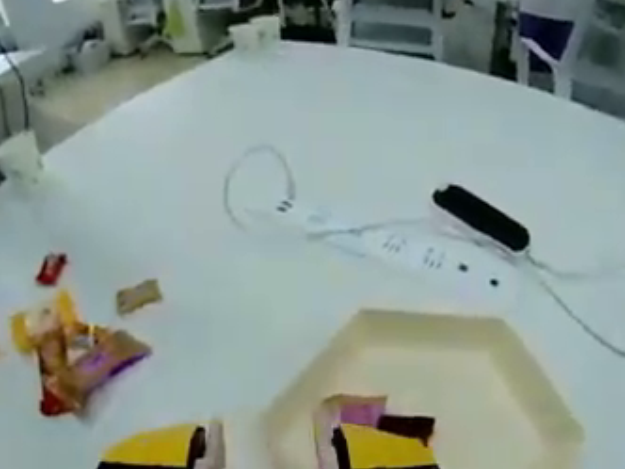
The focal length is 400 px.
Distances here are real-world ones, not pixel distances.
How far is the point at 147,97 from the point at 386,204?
0.57 meters

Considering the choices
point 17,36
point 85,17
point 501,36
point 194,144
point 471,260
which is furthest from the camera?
point 85,17

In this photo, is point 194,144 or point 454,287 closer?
point 454,287

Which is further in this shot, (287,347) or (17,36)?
(17,36)

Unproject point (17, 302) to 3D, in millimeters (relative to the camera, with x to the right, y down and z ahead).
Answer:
(-313, 72, 339)

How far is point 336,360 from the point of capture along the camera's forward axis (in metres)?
0.28

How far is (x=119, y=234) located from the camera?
0.42 metres

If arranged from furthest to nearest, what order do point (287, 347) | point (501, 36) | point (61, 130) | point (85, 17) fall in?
1. point (85, 17)
2. point (61, 130)
3. point (501, 36)
4. point (287, 347)

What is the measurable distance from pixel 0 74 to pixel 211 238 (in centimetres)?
200.9

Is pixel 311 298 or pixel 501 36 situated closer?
pixel 311 298

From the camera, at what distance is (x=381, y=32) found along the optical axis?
5.678 ft

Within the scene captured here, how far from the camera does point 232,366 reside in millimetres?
293

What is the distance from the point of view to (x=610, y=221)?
403mm

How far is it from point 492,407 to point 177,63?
12.963ft

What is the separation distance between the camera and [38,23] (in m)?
3.36

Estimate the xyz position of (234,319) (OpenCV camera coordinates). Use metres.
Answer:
(-0.065, 0.072, 0.327)

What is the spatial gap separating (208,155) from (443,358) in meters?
0.40

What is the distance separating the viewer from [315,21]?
360.0cm

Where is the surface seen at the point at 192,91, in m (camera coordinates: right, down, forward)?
(-0.231, -0.285, 0.729)

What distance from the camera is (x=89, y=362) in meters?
0.27

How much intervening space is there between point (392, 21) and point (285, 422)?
6.053 ft

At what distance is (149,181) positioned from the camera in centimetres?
49.3

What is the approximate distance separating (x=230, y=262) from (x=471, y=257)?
0.23 metres
